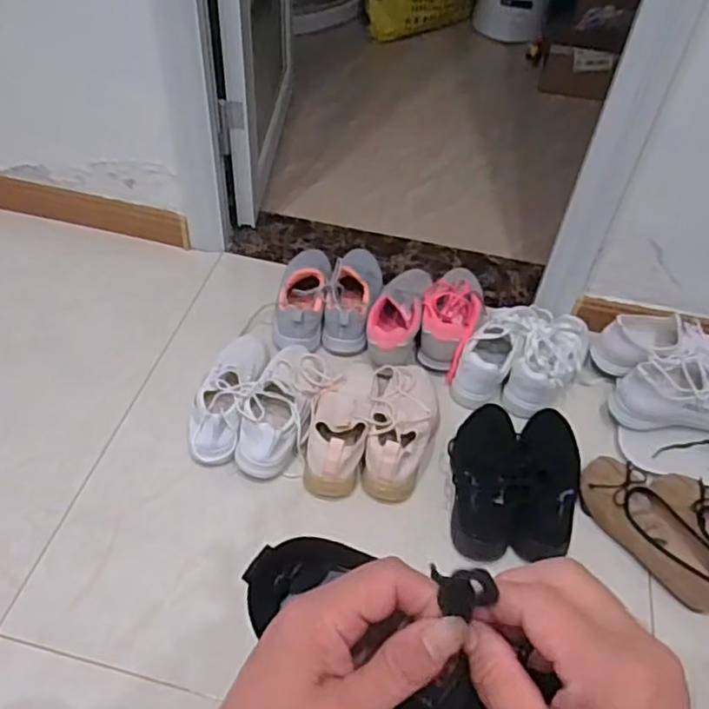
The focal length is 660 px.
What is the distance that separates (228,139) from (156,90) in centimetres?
15.3

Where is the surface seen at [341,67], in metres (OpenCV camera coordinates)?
(-0.037, -0.841, 1.928)

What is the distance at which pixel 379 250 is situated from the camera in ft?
4.410

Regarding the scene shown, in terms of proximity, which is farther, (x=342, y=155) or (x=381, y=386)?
(x=342, y=155)

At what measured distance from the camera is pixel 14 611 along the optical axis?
82.8 cm

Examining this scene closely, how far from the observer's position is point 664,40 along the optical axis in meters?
0.858

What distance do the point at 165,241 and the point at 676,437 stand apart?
0.969 m

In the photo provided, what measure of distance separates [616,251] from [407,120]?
850mm

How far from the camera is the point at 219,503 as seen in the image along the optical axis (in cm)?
92.9

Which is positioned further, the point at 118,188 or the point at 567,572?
the point at 118,188

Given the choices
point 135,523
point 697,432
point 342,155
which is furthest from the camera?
point 342,155

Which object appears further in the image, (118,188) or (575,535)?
(118,188)

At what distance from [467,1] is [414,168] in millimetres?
820

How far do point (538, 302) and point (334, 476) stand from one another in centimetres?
51.5

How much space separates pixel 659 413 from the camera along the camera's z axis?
1.002m

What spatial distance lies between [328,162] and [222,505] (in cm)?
94.6

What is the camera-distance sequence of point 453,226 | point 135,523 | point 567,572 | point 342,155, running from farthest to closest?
point 342,155 → point 453,226 → point 135,523 → point 567,572

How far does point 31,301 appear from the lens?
3.825 ft

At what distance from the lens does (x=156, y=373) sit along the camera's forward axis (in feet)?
3.565

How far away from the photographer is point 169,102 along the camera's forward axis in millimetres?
1086

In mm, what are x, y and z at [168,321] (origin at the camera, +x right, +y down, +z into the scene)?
(-323, -58, 1145)

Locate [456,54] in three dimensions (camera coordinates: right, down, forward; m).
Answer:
(0.309, -0.908, 1.991)

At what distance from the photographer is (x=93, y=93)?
3.829ft
